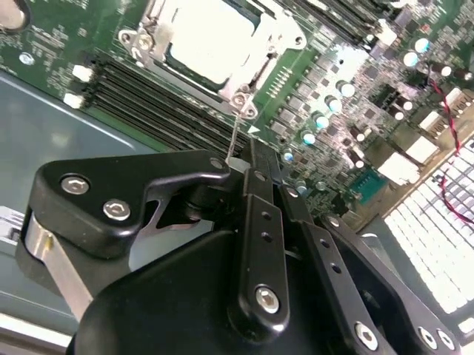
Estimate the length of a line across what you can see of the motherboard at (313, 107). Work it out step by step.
True size ≈ 25.8 cm
Endpoints: (72, 107), (468, 107)
Size in pixels = 468 - 72 = 396 px
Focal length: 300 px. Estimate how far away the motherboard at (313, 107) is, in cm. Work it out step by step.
Distance = focal length · true size / size in pixels = 300 · 25.8 / 396 = 19.5 cm
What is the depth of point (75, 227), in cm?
6.8
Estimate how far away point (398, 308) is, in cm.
8.3
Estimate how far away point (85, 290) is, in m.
0.06
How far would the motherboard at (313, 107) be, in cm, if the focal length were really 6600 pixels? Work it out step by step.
Distance = focal length · true size / size in pixels = 6600 · 25.8 / 396 = 430.0 cm
